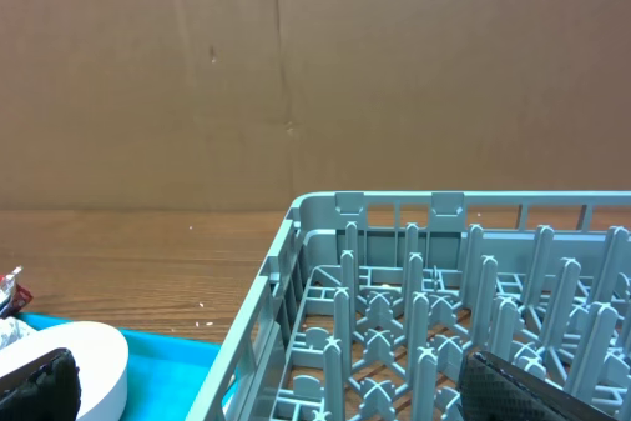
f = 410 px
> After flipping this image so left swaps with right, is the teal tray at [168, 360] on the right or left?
Right
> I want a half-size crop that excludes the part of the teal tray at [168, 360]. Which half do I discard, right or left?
Left
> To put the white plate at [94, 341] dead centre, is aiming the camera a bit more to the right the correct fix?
No
